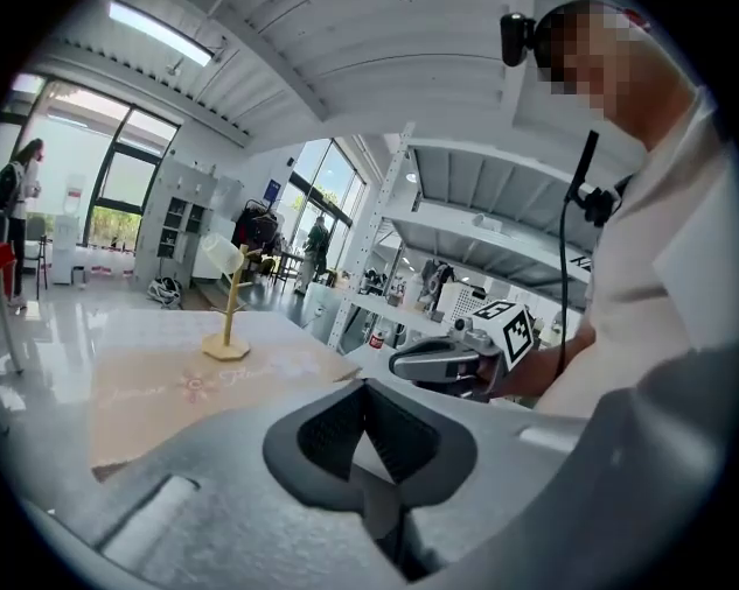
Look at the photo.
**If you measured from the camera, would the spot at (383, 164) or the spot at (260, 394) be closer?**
The spot at (260, 394).

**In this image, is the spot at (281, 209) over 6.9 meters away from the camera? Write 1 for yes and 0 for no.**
0

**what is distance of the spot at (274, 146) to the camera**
Around 2.10 meters.

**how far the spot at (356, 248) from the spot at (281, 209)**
Around 3.03 meters.

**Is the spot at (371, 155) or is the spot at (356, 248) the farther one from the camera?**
The spot at (356, 248).

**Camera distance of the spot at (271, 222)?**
Around 2.94 meters.

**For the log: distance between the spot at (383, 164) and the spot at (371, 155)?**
Around 0.74 meters.

